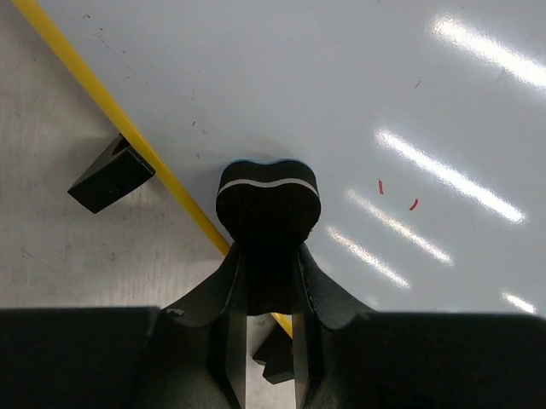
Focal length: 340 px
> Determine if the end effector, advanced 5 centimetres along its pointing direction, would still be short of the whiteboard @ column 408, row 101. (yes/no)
No.
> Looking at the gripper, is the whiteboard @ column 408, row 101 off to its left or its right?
Right.
